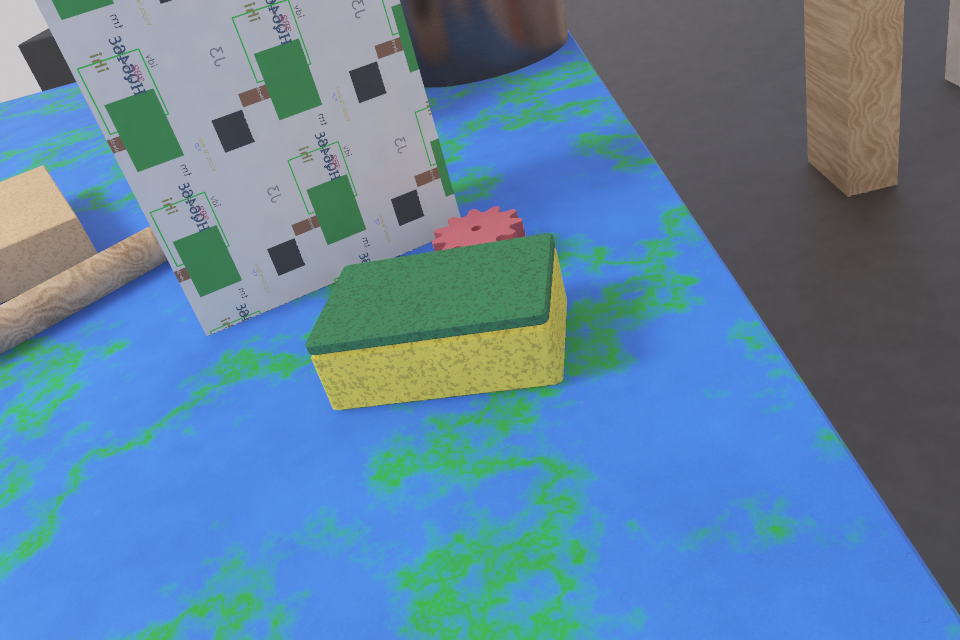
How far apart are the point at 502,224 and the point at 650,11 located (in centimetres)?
358.3

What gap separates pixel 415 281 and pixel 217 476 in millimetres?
115

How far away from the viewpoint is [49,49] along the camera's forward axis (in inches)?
100.59

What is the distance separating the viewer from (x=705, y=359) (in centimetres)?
31.8

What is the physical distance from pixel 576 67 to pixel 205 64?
37.6 cm

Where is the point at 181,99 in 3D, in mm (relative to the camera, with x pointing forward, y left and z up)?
(380, 140, 104)

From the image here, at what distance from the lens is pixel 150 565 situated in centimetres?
29.6

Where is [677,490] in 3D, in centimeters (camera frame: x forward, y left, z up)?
(26.5, -6.5, -5.6)

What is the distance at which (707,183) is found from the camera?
210.2 cm

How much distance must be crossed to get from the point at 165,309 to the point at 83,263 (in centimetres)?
7.0

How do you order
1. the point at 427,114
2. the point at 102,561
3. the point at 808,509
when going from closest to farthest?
the point at 808,509 < the point at 102,561 < the point at 427,114

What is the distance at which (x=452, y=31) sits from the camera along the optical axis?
68.9cm

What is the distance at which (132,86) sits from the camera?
0.369m

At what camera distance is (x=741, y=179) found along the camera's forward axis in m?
2.075

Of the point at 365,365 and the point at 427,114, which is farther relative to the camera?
the point at 427,114

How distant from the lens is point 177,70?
0.374 m

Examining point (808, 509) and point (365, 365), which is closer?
point (808, 509)

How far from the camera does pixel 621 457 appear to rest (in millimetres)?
284

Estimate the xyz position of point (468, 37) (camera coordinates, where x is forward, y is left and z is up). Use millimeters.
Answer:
(690, 10, 242)

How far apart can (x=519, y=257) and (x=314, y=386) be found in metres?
0.111

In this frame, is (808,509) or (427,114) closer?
(808,509)

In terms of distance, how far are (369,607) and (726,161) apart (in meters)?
2.115

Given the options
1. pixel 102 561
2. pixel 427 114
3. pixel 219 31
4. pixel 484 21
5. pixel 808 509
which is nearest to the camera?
pixel 808 509
